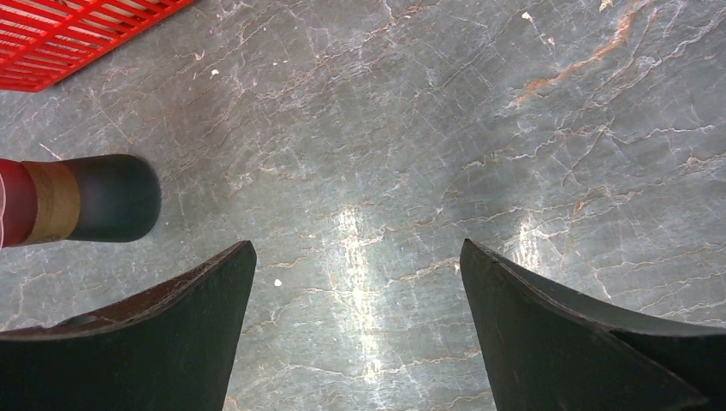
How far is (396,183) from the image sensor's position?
0.293 meters

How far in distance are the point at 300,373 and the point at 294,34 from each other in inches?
11.72

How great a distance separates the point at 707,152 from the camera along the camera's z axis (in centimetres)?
22.9

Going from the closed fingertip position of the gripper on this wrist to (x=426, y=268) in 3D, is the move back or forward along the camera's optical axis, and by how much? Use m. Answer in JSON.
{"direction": "forward", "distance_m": 0.139}

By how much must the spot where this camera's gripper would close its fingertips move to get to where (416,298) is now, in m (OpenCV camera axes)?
(0.046, 0.056, 0.143)

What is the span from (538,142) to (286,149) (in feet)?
0.659

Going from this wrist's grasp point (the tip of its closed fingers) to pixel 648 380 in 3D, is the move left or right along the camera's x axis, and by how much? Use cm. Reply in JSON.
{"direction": "right", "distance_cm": 4.5}

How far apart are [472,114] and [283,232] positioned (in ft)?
0.606

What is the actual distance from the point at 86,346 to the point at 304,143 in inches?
10.61

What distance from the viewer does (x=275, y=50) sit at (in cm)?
32.1

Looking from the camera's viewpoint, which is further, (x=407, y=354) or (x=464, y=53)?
(x=407, y=354)

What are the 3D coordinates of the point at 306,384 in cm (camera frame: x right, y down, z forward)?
(-4.9, 15.9, 32.8)

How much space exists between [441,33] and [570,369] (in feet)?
0.857

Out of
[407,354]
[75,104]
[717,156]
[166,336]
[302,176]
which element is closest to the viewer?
[166,336]

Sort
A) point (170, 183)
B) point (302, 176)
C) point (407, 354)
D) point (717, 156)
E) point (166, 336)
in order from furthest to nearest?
point (170, 183) > point (302, 176) > point (407, 354) > point (717, 156) > point (166, 336)

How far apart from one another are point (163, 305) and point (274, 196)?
0.817 feet

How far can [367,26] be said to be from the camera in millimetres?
294

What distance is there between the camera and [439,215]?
0.931ft

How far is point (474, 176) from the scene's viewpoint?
0.274 meters

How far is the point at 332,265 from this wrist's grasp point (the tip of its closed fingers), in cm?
16.9

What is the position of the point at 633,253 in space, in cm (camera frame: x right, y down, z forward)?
(18.2, 3.2, 24.4)

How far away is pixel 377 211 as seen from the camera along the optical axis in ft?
0.981

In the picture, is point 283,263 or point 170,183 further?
point 170,183

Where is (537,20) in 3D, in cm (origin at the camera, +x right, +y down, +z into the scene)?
(12.3, -13.0, 25.6)

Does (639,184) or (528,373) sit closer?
(528,373)

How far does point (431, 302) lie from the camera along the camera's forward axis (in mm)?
289

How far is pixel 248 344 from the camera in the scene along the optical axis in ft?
1.133
